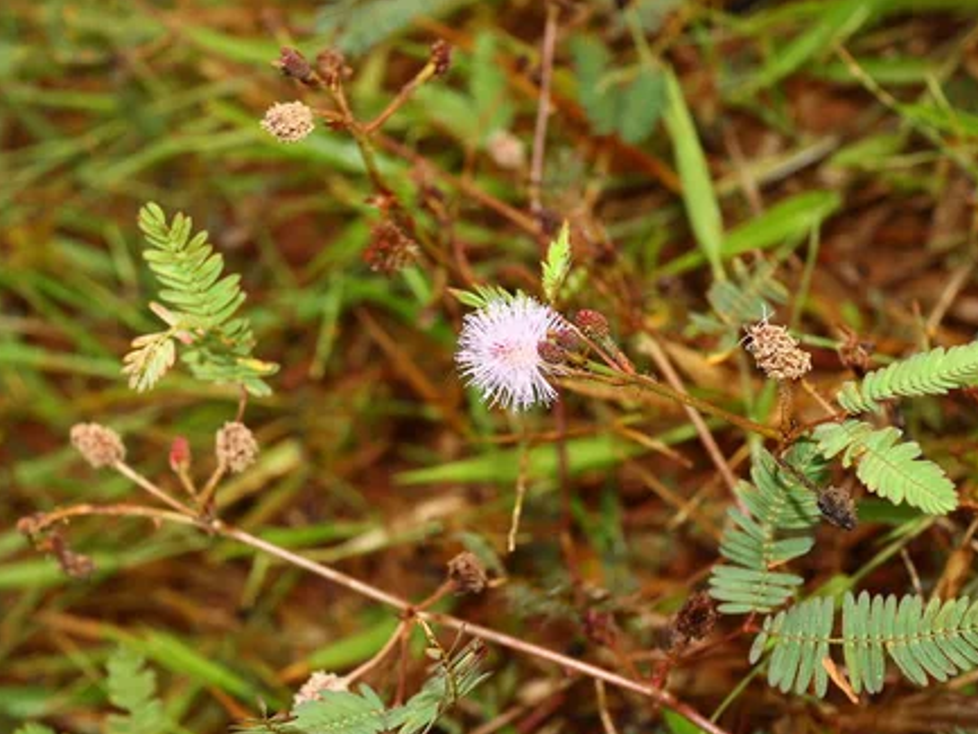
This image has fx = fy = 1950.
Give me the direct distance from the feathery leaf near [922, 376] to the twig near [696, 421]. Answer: 79 millimeters.
